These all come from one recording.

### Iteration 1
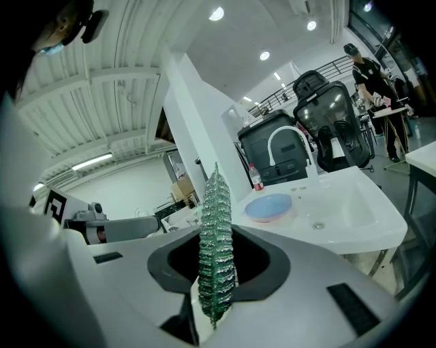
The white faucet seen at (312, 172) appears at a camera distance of 0.42 m.
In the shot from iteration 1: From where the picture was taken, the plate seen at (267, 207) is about 0.53 m away.
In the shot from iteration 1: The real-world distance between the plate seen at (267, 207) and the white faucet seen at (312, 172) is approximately 0.30 m.

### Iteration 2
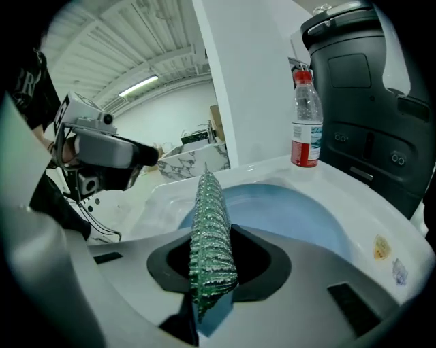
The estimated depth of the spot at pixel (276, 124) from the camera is 0.29 m.
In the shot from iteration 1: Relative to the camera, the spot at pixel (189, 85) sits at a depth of 0.70 m.

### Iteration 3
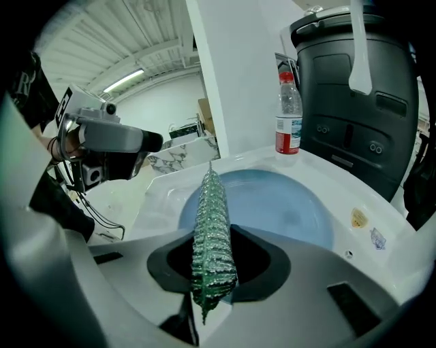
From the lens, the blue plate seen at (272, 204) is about 0.19 m away.
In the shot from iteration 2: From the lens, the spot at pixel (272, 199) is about 0.19 m away.
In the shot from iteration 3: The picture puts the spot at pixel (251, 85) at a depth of 0.26 m.

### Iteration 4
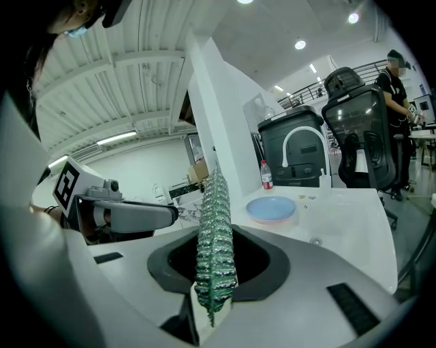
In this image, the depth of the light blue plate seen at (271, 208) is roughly 0.51 m.
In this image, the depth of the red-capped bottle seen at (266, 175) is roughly 0.63 m.
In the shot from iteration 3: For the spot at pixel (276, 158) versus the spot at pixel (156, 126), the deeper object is the spot at pixel (156, 126).
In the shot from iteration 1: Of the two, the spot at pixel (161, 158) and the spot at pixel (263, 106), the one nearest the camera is the spot at pixel (161, 158).
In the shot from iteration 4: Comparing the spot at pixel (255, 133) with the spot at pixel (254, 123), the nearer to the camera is the spot at pixel (255, 133).
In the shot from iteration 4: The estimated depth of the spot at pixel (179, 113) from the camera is 2.41 m.
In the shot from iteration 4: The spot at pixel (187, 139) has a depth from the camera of 2.47 m.
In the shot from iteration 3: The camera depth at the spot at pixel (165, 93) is 2.70 m.
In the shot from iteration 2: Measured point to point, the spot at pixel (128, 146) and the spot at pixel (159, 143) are 4.31 m apart.
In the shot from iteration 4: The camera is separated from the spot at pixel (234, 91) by 0.74 m.
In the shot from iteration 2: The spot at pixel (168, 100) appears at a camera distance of 2.96 m.
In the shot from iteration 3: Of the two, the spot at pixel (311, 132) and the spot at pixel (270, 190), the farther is the spot at pixel (311, 132).
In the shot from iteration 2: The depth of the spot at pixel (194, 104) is 3.14 m.
